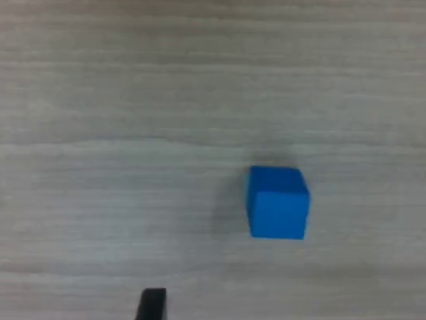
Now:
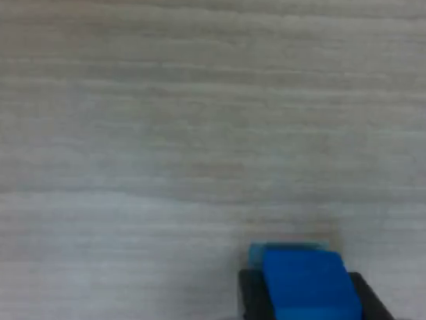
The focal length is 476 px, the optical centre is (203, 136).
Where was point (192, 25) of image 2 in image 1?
[206, 28]
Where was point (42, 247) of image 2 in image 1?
[107, 177]
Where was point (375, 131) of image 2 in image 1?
[322, 93]
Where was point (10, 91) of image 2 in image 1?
[92, 71]
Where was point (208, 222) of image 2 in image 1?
[216, 158]
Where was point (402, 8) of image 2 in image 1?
[334, 15]
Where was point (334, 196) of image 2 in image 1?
[299, 138]
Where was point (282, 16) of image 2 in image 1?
[261, 22]
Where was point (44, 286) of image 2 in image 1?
[107, 205]
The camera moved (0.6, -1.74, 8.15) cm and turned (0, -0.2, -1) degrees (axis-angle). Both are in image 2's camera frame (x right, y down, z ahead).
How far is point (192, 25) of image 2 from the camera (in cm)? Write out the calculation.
Match in image 1: (206, 28)
Lens distortion: small
With the camera's turn undone = (206, 28) rotated by (0, 0.2, 1) degrees = (210, 28)
Disparity in x = 210 - 192 = 18 px
Pixels from centre = 210 - 203 = 7 px
Depth = (focal length * move right - pixels from centre * move ahead) / disparity = (476 * 0.6 - 7 * 8.15) / 18 = (285.6 - 57.05) / 18 = 228.55 / 18 = 12.7 cm
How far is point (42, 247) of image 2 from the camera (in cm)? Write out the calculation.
Match in image 1: (107, 177)
Lens distortion: small
With the camera's turn undone = (107, 177) rotated by (0, 0.2, 1) degrees = (108, 175)
Disparity in y = 175 - 247 = -72 px
Pixels from centre = 175 - 136 = 39 px
Depth = (focal length * move down - pixels from centre * move ahead) / disparity = (476 * (-1.74) - 39 * 8.15) / (-72) = (-828.24 - 317.85) / (-72) = -1146.09 / (-72) = 15.9 cm
